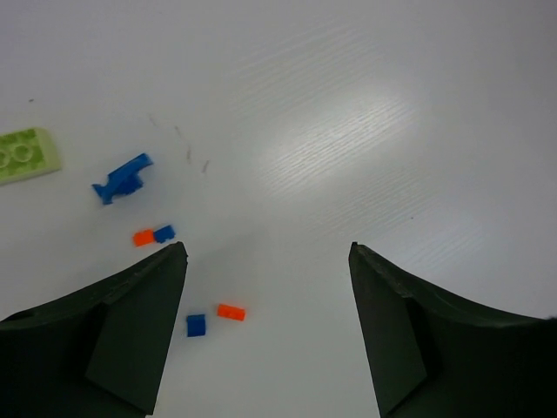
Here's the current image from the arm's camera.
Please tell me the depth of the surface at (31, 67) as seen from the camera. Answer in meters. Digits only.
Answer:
0.26
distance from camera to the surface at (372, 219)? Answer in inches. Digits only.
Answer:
12
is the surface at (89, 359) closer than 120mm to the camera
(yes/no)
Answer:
Yes
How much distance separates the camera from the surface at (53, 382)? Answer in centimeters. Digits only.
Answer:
6
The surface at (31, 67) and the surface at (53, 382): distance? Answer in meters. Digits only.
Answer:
0.29
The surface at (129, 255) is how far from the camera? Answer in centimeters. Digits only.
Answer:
29
